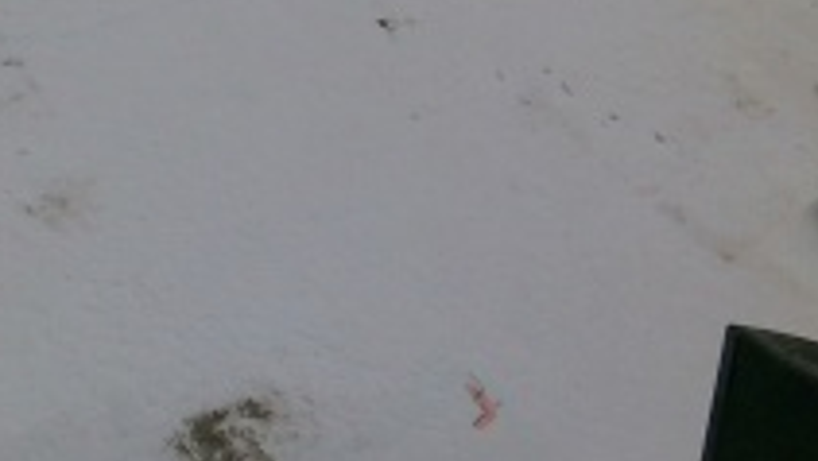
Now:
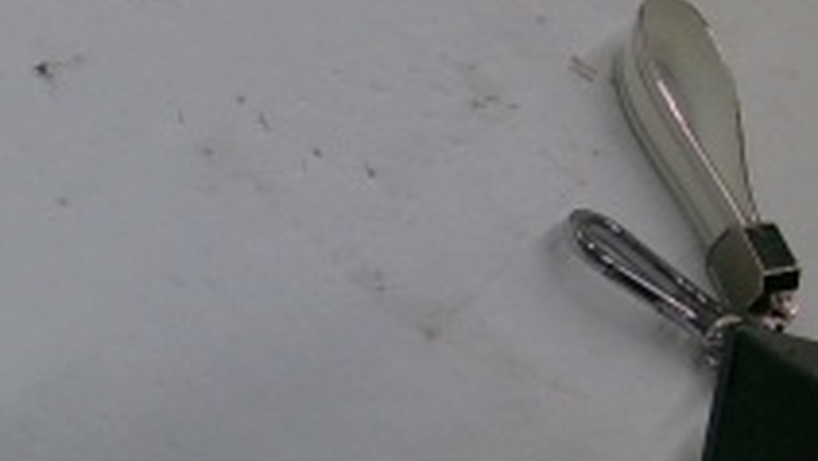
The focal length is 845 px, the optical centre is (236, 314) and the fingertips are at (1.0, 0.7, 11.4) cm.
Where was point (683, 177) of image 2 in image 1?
out of view
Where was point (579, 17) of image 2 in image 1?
[816, 56]
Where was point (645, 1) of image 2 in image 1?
out of view
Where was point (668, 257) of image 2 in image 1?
out of view
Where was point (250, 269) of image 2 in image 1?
[572, 189]
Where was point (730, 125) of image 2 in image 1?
out of view
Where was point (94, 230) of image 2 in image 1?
[442, 142]
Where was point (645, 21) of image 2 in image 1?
out of view
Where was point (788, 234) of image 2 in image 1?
out of view
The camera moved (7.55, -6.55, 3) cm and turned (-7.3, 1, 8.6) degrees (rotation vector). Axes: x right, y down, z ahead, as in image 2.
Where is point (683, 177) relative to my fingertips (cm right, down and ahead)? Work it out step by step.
Same point in image 1: out of view, so can't triangulate
Depth by eye ≈ 20.8 cm
Right of the camera = (x − centre x) × depth / focal length = (683 − 236) × 20.8 / 845 = 11.0 cm
Down from the camera = (y − centre y) × depth / focal length = (177 − 314) × 20.8 / 845 = -3.4 cm
From the fingertips = (right, down, depth) − fingertips = (11.0, -3.4, 20.8) − (1.0, 0.7, 11.4) = (10.0, -4.1, 9.4) cm
Between the fingers? no
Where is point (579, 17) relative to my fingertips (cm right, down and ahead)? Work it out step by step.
Same point in image 1: (816, 56)
Lens distortion: small
With the camera's turn undone = (816, 56) rotated by (7.3, -1, -8.6) degrees = (771, -152)
Parallax in x = 771 − 579 = 192 px
Pixels from centre = 771 − 236 = 535 px
Depth = (focal length × move right − pixels from centre × move ahead) / parallax = (845 × 7.55 − 535 × 3) / 192 = (6379.75 − 1605) / 192 = 4774.75 / 192 = 24.9 cm
Right of the camera = (x − centre x) × depth / focal length = (579 − 236) × 24.9 / 845 = 10.1 cm
Down from the camera = (y − centre y) × depth / focal length = (17 − 314) × 24.9 / 845 = -8.8 cm
From the fingertips = (right, down, depth) − fingertips = (10.1, -8.8, 24.9) − (1.0, 0.7, 11.4) = (9.1, -9.5, 13.5) cm
Between the fingers? no
